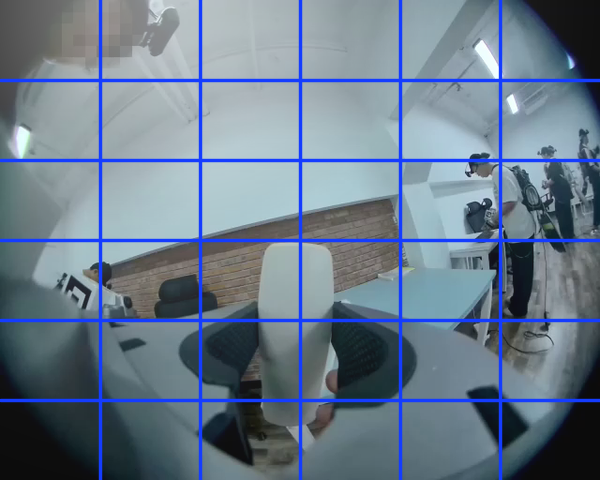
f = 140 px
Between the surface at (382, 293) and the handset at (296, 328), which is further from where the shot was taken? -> The farther one is the surface at (382, 293).
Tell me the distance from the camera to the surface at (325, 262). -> 9.8 centimetres or so.
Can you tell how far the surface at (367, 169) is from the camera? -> That's 112.4 centimetres.
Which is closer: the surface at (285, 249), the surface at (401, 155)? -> The closer one is the surface at (285, 249).
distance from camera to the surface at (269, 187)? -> Around 103.8 centimetres.
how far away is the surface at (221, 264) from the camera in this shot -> Approximately 106.5 centimetres.
